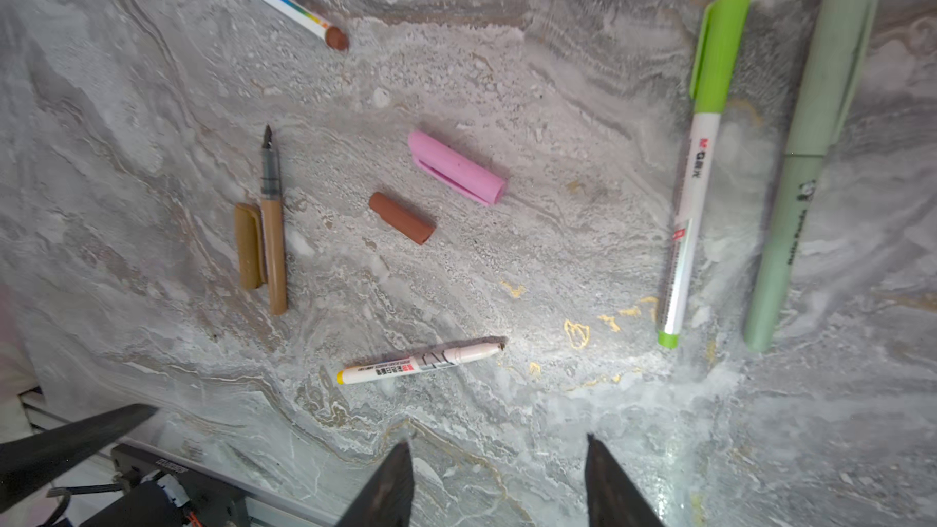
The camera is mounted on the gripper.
Prompt: After going 12 centimetres forward, am I still short of the sage cap at (837, 60)? Answer yes or no.
Response: No.

Prompt: The sage cap at (837, 60) — how much sideways and how much up or down to line up? Use cm.
Response: 12.5 to the right / 9.3 up

Prompt: Q: fingertip offset to the green cap at (720, 49) in gripper frame? Use cm.
Response: 9.0 to the right / 9.7 up / 9.4 forward

